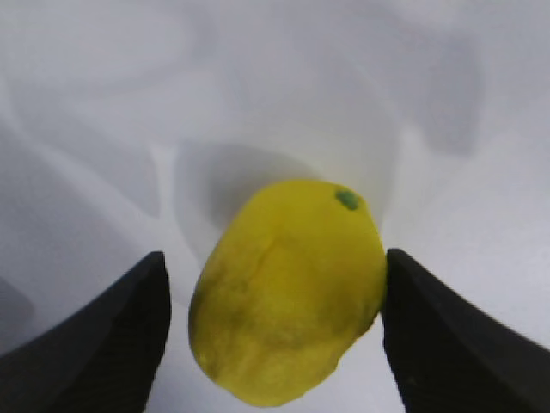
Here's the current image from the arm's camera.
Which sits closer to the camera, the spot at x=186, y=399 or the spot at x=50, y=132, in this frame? the spot at x=50, y=132
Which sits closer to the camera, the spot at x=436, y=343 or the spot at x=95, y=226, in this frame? the spot at x=436, y=343
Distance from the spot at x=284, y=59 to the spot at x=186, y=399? 0.149 m
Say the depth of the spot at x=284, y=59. 0.116 m
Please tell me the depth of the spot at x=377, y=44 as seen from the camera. 0.109 m
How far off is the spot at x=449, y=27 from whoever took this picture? 0.104 m
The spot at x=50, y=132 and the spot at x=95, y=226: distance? 0.037 m
